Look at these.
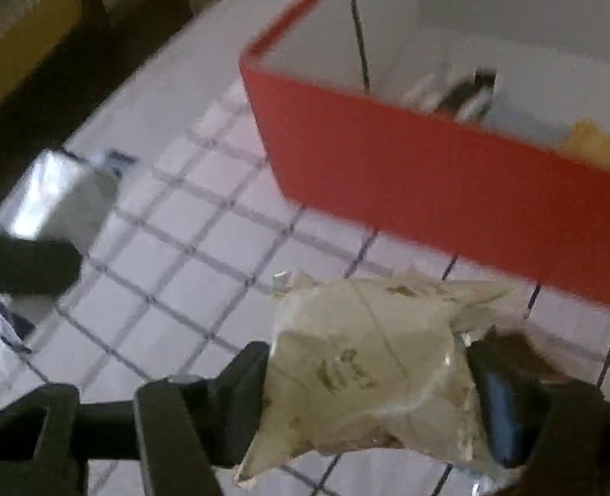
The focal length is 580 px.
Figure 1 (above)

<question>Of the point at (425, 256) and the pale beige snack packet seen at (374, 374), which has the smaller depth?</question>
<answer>The pale beige snack packet seen at (374, 374).</answer>
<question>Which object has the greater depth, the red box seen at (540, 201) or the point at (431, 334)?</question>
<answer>The red box seen at (540, 201).</answer>
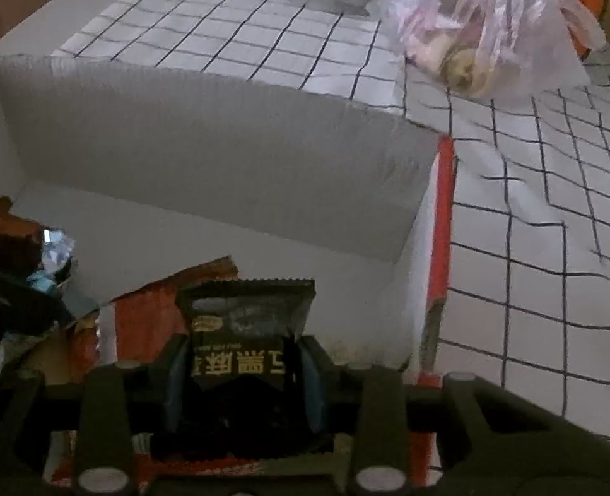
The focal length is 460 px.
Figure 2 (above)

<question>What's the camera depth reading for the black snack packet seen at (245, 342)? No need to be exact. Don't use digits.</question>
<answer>One hundred thirty-three millimetres.</answer>
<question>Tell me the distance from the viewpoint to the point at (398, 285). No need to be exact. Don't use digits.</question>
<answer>Two hundred fifty-eight millimetres.</answer>
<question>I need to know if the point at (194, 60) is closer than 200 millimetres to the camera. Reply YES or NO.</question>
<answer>NO.</answer>
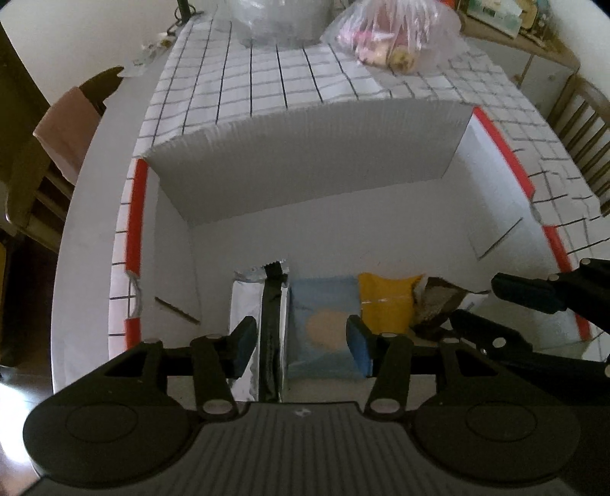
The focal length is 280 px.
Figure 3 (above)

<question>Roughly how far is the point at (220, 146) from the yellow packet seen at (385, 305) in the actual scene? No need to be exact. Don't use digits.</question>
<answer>One hundred seventy-two millimetres.</answer>
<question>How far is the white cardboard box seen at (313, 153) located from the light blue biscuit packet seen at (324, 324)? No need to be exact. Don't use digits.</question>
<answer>One hundred thirty-six millimetres.</answer>
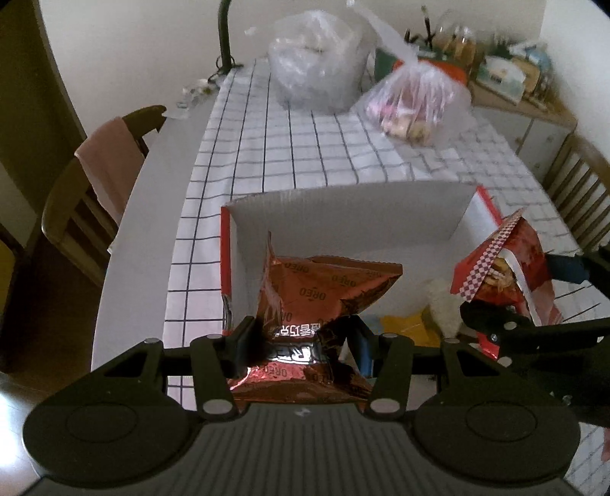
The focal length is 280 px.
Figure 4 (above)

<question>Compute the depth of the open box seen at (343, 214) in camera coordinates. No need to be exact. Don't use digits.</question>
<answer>Two hundred eighty-eight millimetres.</answer>
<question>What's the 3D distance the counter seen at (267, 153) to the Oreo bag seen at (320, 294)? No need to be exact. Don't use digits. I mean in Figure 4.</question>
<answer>Three hundred ninety-four millimetres.</answer>
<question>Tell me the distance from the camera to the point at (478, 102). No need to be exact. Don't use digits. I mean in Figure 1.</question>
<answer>Three hundred forty-five millimetres.</answer>
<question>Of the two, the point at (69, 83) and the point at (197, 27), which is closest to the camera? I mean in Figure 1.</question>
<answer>The point at (197, 27).</answer>
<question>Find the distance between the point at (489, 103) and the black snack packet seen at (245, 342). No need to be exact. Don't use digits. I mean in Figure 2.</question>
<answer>Three hundred ninety millimetres.</answer>
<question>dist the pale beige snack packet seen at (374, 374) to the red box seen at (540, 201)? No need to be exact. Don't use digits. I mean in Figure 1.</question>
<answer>One hundred thirty-five millimetres.</answer>
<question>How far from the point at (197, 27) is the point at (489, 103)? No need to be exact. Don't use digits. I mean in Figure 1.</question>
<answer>Two hundred eighty-six millimetres.</answer>
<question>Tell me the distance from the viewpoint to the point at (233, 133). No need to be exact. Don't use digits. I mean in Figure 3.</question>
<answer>One hundred eighty-six millimetres.</answer>
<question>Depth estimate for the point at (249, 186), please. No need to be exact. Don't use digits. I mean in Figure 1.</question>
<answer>Three hundred sixty-four millimetres.</answer>
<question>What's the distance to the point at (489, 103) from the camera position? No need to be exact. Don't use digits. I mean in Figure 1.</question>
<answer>Three hundred fifty-three millimetres.</answer>
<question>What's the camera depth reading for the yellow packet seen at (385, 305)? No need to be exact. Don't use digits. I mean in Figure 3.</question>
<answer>Two hundred twelve millimetres.</answer>
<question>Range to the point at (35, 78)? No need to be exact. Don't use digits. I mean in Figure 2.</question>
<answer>Two hundred thirty-three millimetres.</answer>
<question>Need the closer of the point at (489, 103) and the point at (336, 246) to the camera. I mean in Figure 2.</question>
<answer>The point at (336, 246).</answer>
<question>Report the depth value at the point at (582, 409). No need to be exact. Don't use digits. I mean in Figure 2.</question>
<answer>Two hundred forty-five millimetres.</answer>
